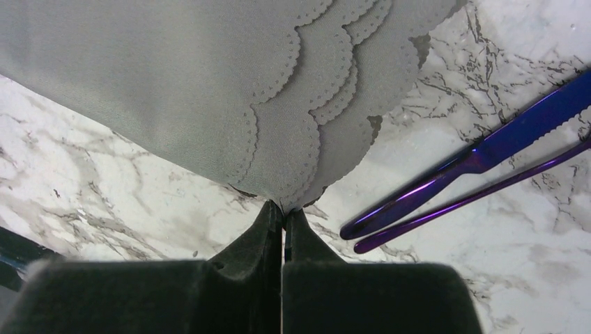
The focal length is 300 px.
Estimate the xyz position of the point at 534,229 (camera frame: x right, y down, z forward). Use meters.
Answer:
(0.156, 0.040, 0.197)

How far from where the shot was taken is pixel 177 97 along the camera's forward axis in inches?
5.09

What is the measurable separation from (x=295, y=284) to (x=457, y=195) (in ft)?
0.637

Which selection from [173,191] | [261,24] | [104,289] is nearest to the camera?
[104,289]

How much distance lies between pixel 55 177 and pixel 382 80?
11.52 inches

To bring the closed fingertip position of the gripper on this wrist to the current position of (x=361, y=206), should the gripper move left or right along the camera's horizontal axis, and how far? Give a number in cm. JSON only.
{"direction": "right", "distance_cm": 5.1}

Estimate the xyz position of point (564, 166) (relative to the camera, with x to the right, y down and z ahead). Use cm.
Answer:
(15.5, -0.1, 17.3)

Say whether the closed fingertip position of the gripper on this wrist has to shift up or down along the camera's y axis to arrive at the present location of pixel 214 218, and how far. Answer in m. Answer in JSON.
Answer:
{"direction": "down", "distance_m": 0.022}

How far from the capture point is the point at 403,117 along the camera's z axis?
0.583ft

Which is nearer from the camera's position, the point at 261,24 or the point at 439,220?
the point at 261,24

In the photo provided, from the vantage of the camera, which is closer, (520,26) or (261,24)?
(261,24)

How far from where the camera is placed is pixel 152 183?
245mm

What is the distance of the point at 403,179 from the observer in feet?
0.650

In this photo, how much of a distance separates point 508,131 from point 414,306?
0.572ft

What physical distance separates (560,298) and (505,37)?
19.9 cm

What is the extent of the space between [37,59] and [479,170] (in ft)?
0.796

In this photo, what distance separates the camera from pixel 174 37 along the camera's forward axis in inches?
4.94

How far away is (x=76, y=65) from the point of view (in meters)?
0.138

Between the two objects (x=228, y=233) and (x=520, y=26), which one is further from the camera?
(x=228, y=233)

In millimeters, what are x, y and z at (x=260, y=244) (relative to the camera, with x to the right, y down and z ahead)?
(-11, 22, 89)

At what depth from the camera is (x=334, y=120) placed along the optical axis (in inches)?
4.74

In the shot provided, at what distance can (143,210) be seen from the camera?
26.4 cm

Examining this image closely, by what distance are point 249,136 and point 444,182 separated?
0.133 meters

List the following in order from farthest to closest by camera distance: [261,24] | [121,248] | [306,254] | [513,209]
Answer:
1. [121,248]
2. [513,209]
3. [261,24]
4. [306,254]

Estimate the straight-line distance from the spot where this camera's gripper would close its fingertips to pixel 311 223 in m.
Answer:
0.088

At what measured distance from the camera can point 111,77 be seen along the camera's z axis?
134 mm

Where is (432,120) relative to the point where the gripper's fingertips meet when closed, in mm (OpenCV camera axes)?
(84, -47, 26)
